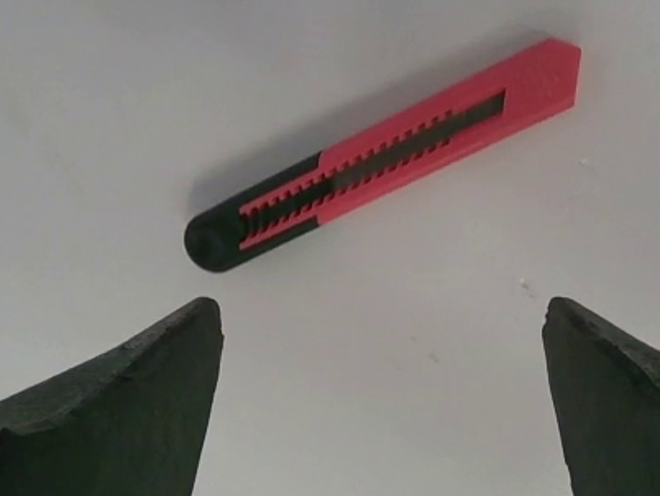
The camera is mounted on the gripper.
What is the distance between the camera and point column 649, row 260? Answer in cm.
20.6 cm.

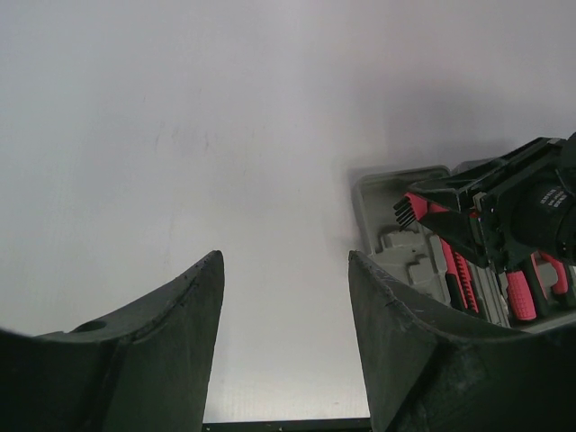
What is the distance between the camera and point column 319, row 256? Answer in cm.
36.3 cm.

